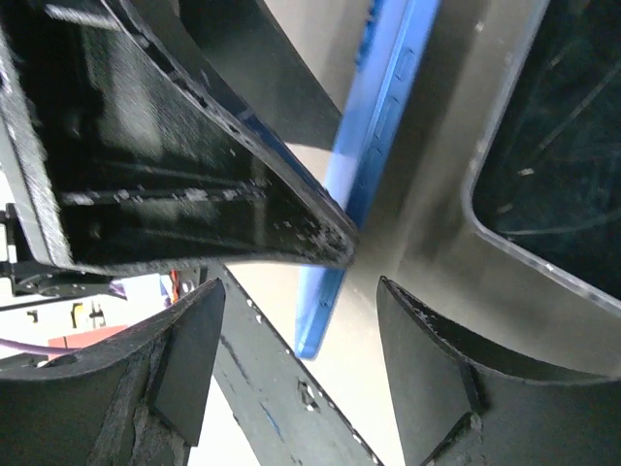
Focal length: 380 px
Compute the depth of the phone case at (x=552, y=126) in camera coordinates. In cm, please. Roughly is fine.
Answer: 10 cm
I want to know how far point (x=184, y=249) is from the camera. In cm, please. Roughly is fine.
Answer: 11 cm
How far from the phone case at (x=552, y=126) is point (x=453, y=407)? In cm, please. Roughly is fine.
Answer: 8 cm
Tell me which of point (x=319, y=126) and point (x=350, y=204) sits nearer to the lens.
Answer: Point (x=350, y=204)
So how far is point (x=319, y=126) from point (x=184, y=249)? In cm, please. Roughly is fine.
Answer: 9 cm
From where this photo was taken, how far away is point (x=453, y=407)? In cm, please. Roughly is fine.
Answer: 8 cm
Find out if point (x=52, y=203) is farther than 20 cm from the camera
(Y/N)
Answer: N
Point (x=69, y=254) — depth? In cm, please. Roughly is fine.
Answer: 9 cm
